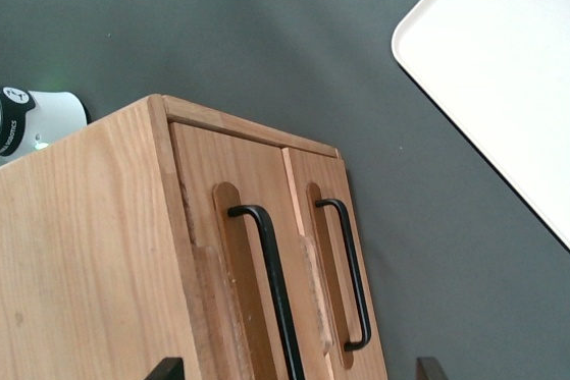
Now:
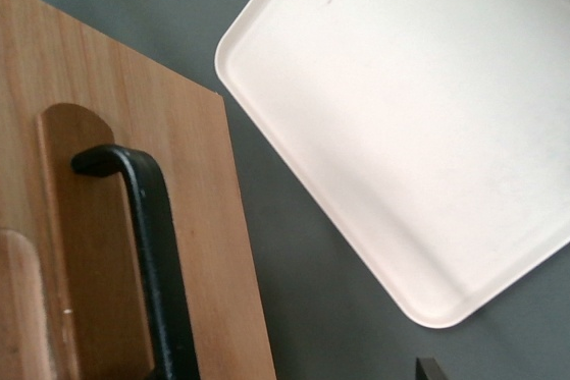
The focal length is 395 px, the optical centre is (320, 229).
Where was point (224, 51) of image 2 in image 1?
[400, 33]
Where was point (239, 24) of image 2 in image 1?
[415, 9]
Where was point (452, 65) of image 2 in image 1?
out of view
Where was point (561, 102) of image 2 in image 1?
out of view
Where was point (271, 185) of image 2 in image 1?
[445, 151]
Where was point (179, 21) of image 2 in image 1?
[350, 5]
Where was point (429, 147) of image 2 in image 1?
out of view
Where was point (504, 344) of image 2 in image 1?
out of view
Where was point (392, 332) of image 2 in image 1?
[558, 270]
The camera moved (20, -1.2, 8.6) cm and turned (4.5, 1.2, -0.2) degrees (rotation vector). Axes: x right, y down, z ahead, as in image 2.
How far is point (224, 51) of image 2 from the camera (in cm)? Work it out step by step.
In image 1: (400, 33)
Lens distortion: small
With the camera's turn undone = (400, 33) rotated by (-4.5, -1.2, 0.2) degrees = (389, 71)
Shift in x = 389 - 224 = 165 px
Pixels from centre = 389 - 320 = 69 px
Depth = (focal length * move right - pixels from centre * move ahead) / shift = (395 * 20 - 69 * 8.6) / 165 = (7900 - 593.4) / 165 = 7306.6 / 165 = 44.3 cm
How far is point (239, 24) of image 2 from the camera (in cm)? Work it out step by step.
In image 1: (415, 9)
Lens distortion: small
With the camera's turn undone = (415, 9) rotated by (-4.5, -1.2, 0.2) degrees = (403, 49)
Shift in x = 403 - 239 = 164 px
Pixels from centre = 403 - 320 = 83 px
Depth = (focal length * move right - pixels from centre * move ahead) / shift = (395 * 20 - 83 * 8.6) / 164 = (7900 - 713.8) / 164 = 7186.2 / 164 = 43.8 cm
